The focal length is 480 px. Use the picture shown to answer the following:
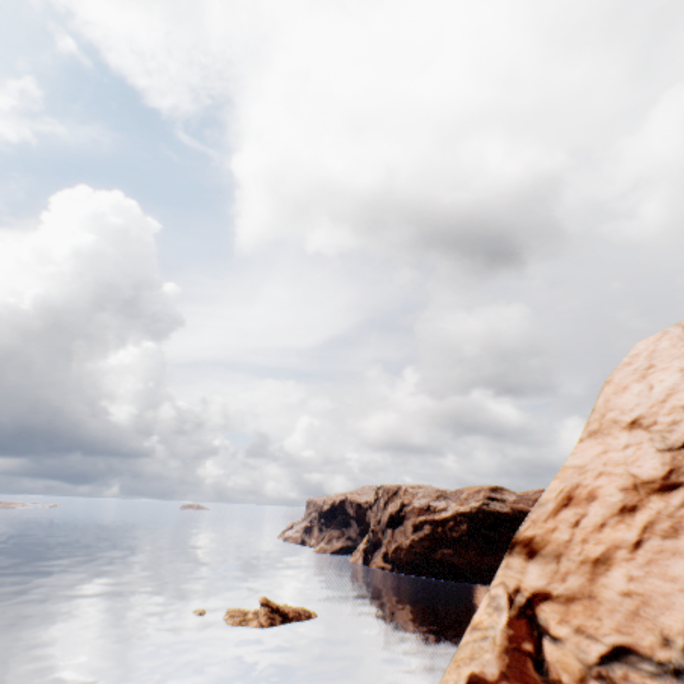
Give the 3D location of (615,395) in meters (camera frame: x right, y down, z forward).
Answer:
(20.89, 4.14, 38.71)

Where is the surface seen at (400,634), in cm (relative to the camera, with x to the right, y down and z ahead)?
(569, 2971, 5009)

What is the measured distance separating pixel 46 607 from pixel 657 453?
199ft

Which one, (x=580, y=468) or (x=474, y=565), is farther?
(x=474, y=565)

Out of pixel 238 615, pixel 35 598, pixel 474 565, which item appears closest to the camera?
pixel 238 615

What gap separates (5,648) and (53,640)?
3736 mm

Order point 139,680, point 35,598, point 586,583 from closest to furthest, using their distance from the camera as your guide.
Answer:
point 586,583
point 139,680
point 35,598

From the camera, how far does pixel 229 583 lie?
234 ft

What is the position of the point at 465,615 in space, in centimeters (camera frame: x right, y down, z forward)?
(1465, 3307, 6018)

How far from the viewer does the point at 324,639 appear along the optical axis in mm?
46973

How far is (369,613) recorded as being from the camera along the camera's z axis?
5812 cm

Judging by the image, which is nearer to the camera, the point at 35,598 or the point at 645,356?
the point at 645,356

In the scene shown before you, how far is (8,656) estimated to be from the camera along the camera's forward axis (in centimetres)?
3751

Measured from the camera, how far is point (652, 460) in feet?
110

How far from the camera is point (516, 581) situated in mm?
34356

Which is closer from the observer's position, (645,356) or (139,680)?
(139,680)

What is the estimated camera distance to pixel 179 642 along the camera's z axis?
43325mm

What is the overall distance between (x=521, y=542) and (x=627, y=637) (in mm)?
8162

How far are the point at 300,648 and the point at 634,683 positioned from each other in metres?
27.3

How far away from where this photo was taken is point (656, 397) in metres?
35.9

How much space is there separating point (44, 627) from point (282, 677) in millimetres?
25283

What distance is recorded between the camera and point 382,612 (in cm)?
5925

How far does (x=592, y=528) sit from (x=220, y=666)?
97.6ft
